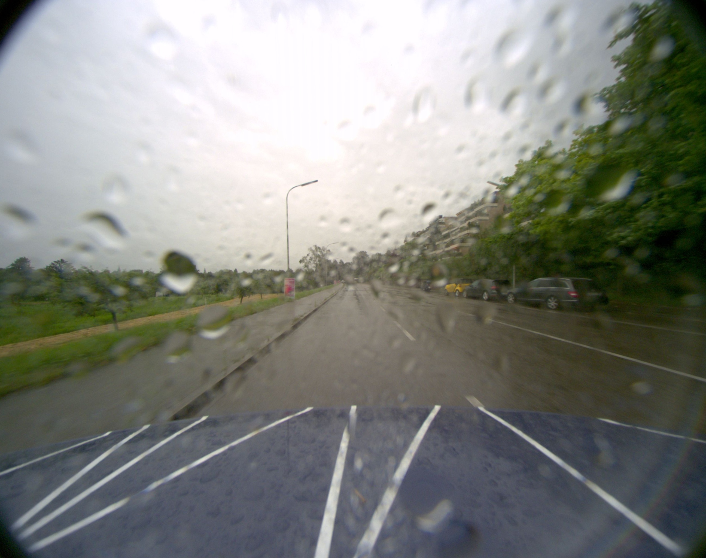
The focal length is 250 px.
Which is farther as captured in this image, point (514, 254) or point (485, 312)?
point (514, 254)

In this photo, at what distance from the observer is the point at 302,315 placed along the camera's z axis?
11528 mm

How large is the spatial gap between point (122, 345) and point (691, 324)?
1621cm

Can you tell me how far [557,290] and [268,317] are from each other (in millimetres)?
12768

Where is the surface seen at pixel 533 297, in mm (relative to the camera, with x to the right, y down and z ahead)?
(8911, 805, 12350)

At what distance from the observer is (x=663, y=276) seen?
13.5 metres

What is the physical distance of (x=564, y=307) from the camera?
10.7 m

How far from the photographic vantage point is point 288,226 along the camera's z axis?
61.2ft

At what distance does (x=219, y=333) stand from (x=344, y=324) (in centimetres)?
416

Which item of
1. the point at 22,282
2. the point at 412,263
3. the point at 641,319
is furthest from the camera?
the point at 22,282

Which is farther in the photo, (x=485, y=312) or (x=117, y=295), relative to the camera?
(x=117, y=295)

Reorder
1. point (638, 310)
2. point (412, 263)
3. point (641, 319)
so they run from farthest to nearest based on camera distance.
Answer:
point (412, 263), point (638, 310), point (641, 319)

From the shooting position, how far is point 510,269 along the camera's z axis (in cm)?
1970

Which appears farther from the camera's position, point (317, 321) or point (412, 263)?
point (412, 263)

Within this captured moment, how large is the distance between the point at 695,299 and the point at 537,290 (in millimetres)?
6956

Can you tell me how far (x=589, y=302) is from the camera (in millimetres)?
10195

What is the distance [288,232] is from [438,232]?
6298cm

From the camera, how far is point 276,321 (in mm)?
9582

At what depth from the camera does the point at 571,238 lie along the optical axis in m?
16.2

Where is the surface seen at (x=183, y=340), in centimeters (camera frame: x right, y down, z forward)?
(-443, 152, 643)

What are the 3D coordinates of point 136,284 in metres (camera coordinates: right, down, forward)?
(-16.03, 0.21, 18.24)

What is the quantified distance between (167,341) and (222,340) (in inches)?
47.1

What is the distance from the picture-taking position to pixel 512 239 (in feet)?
62.9
